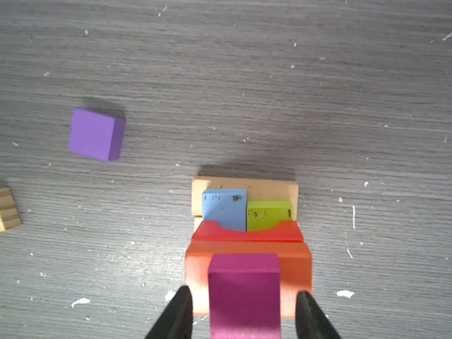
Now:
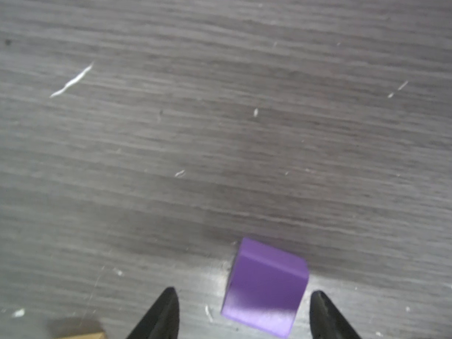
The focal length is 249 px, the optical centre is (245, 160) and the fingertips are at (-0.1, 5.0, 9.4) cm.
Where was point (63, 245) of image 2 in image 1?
out of view
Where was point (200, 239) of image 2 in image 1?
[63, 115]
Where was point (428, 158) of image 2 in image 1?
[186, 50]
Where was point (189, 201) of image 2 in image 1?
[54, 91]
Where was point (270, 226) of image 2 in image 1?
[103, 101]
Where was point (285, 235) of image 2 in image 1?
[112, 106]
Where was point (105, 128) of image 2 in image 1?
out of view
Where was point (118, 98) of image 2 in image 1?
[5, 31]
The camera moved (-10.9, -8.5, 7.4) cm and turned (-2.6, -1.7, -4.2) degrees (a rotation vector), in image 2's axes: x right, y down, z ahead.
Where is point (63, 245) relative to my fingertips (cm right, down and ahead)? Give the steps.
In image 1: out of view, so can't triangulate
Estimated depth ~ 12.2 cm
Right of the camera ~ -8.9 cm
Down from the camera ~ 3.9 cm
Offset = (right, down, depth) - fingertips = (-8.9, 3.9, 12.2) - (-0.1, 5.0, 9.4) = (-8.8, -1.1, 2.8) cm
Between the fingers? no
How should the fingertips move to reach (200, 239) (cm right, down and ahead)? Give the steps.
In image 1: (63, 115)
Lens distortion: small
Corrected for the turn = (63, 115) rotated by (2.6, 1.7, 4.2) degrees = (76, 91)
Disparity in y = 91 - 239 = -148 px
Pixels from centre = 91 - 160 = -69 px
Depth = (focal length * move down - pixels from centre * move ahead) / disparity = (249 * (-8.5) - (-69) * 7.4) / (-148) = (-2116.5 - (-510.6)) / (-148) = -1605.9 / (-148) = 10.9 cm
Right of the camera ~ -2.0 cm
Down from the camera ~ 3.3 cm
Offset = (right, down, depth) - fingertips = (-2.0, 3.3, 10.9) - (-0.1, 5.0, 9.4) = (-1.9, -1.7, 1.5) cm
Between the fingers? no
